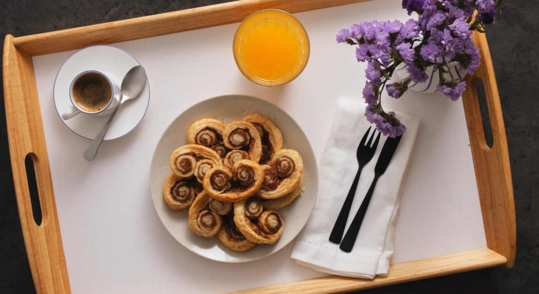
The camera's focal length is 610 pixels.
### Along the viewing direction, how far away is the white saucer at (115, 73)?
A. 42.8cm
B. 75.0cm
B.

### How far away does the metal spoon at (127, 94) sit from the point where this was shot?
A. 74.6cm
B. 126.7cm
A.

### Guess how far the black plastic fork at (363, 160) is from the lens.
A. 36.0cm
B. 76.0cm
B.

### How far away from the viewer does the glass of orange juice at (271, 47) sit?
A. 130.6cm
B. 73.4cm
B.

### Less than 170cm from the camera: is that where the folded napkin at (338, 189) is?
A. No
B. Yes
B.

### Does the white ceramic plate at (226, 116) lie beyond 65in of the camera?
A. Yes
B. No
B.

